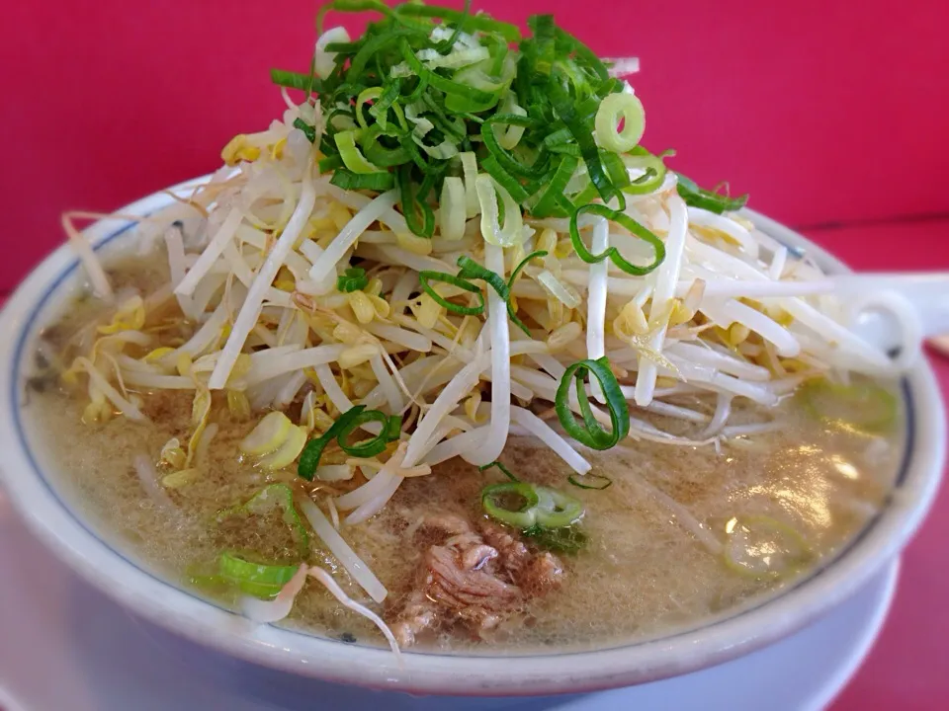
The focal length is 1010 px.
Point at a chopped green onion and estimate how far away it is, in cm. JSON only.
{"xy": [851, 404], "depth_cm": 25.6}
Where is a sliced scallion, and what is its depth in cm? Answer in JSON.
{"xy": [589, 421], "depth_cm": 21.7}
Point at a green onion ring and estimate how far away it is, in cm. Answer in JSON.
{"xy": [614, 250], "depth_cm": 22.7}
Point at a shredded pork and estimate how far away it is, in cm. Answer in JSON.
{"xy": [472, 579], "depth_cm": 20.2}
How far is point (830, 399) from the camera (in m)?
0.258
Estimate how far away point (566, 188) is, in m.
0.236
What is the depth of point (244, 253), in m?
0.248
